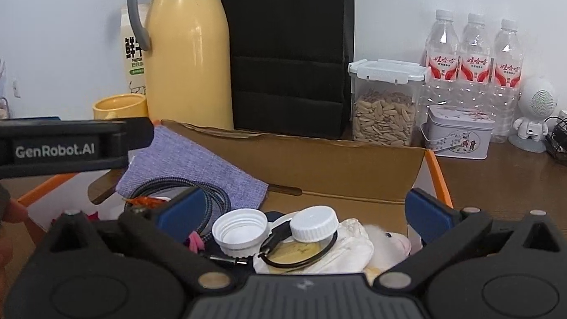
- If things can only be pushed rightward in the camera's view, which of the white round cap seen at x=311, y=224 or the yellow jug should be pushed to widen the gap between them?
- the white round cap
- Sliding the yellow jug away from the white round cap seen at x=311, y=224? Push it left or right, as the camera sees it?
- left
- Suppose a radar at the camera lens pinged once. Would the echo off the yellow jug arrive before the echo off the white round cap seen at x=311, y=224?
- no
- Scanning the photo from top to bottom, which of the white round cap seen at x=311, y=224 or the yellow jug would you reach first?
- the yellow jug
